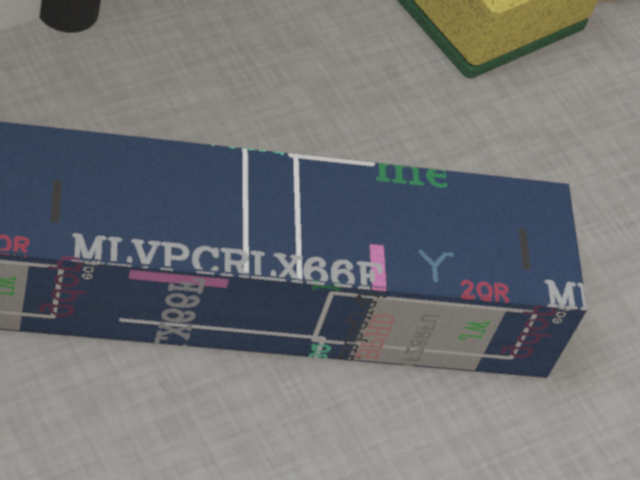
[request] What depth would a depth sensor at the camera report for the point at (449, 14)? Answer in cm.
[reply] 60.5 cm
[request] the depth at the point at (627, 456)? Answer in cm.
[reply] 53.5 cm
[request] The point at (43, 260) and the point at (516, 51): how much farther off is the second one? Answer in cm.
[reply] 13.0 cm
[request] The point at (378, 446) — depth? Answer in cm.
[reply] 51.9 cm
[request] Estimate how far from the lens the point at (21, 14) is. Answer in cm.
[reply] 58.2 cm
[request] Work out how far the point at (269, 34) is from the camera's viewpoint. Answer in cm.
[reply] 60.6 cm
[request] How far do you reckon the point at (516, 51) is from the point at (21, 14)? Answer in cm.
[reply] 16.8 cm
